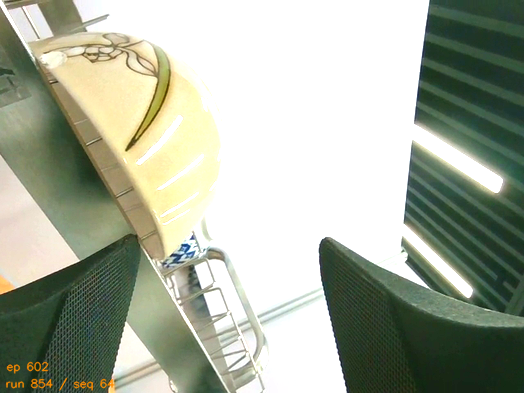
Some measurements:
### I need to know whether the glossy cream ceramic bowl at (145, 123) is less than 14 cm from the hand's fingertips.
Yes.

